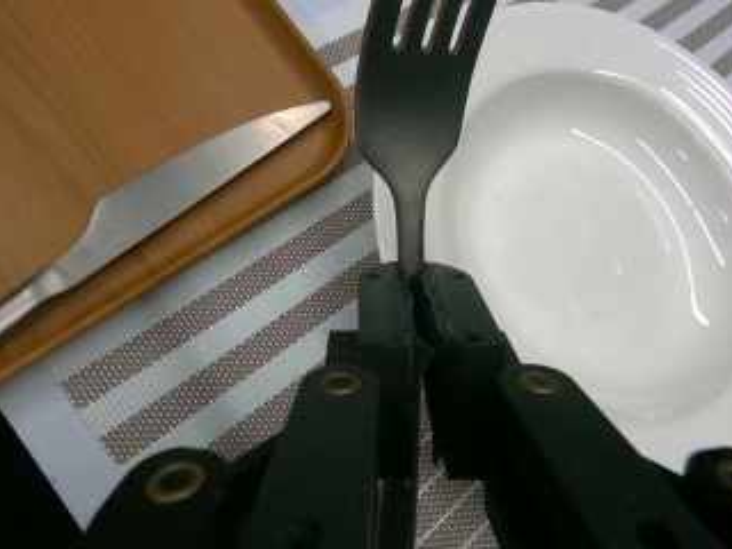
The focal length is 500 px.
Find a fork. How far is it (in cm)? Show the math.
Location: (415, 72)
Edges: (356, 115), (455, 142)
Size in the image = √((455 − 356)² + (142 − 115)²) = 103 px
True size ≈ 2.3 cm
Distance from the camera = focal length × true size / size in the image = 500 × 2.3 / 103 = 11.2 cm
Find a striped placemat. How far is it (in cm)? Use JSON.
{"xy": [177, 378], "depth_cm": 17.2}
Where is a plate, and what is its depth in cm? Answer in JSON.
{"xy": [621, 211], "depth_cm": 23.4}
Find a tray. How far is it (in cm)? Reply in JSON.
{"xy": [51, 94], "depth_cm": 18.2}
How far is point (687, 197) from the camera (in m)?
0.235
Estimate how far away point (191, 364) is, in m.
0.174
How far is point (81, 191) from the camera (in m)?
0.177
